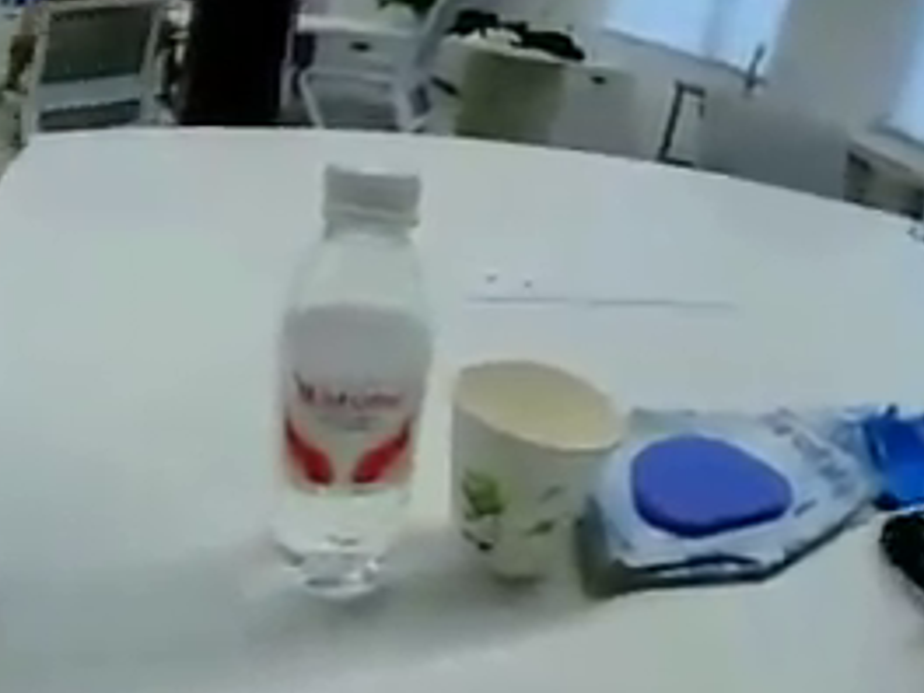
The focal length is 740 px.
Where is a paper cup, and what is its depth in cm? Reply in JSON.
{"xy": [530, 428], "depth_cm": 30.8}
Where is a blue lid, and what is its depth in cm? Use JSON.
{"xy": [694, 488], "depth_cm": 40.1}
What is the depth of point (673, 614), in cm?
33.2
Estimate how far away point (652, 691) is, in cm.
29.1
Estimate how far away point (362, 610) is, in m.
0.295
